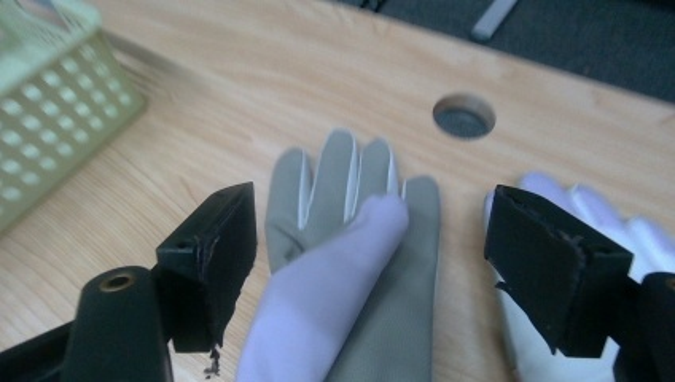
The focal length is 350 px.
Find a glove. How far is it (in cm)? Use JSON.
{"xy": [336, 331], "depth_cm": 17.0}
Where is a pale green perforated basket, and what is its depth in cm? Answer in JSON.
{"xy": [70, 99], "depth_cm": 24.8}
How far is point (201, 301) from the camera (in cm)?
6.8
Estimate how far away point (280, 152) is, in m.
0.28
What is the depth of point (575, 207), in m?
0.21
